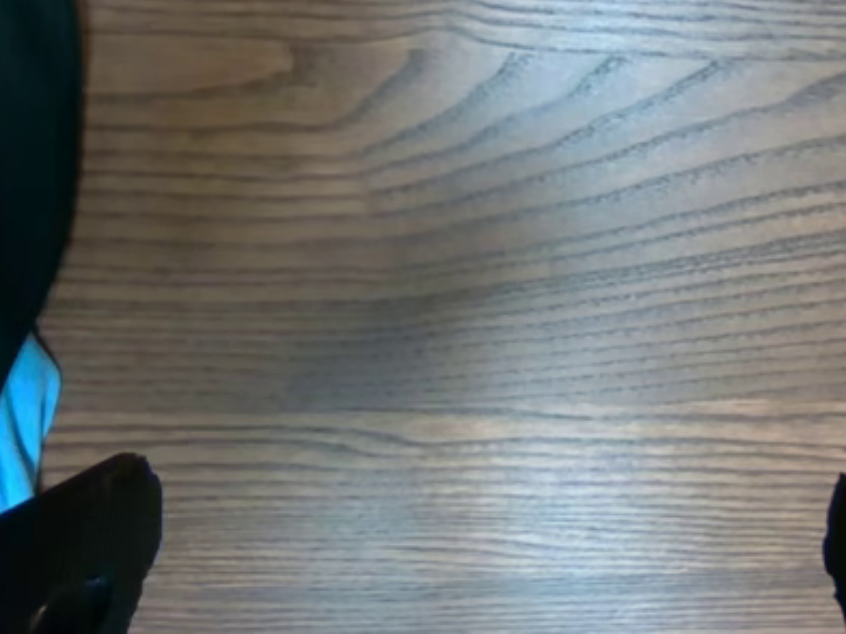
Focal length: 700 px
Operator: Distance of the blue strip seen at (20, 423) from the gripper fingertips?
Robot: I'd put it at 200 millimetres.
